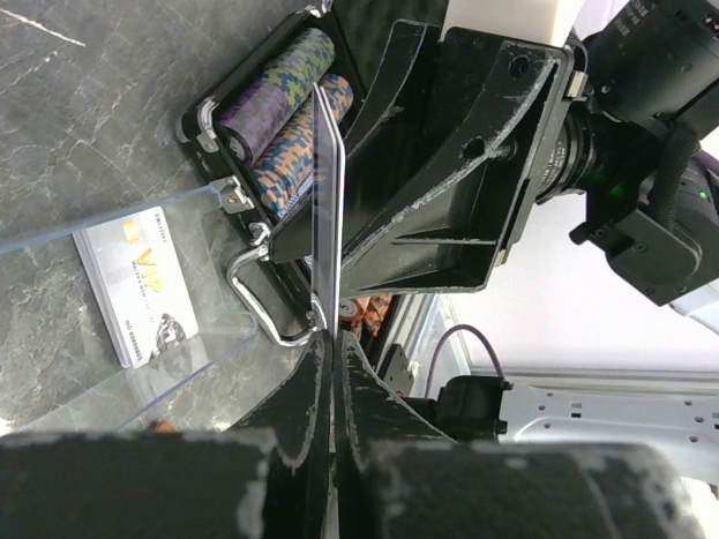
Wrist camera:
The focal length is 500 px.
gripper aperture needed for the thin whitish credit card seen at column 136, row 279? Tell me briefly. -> About 2.1 inches across.
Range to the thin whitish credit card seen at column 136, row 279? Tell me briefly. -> Its depth is about 11.4 inches.
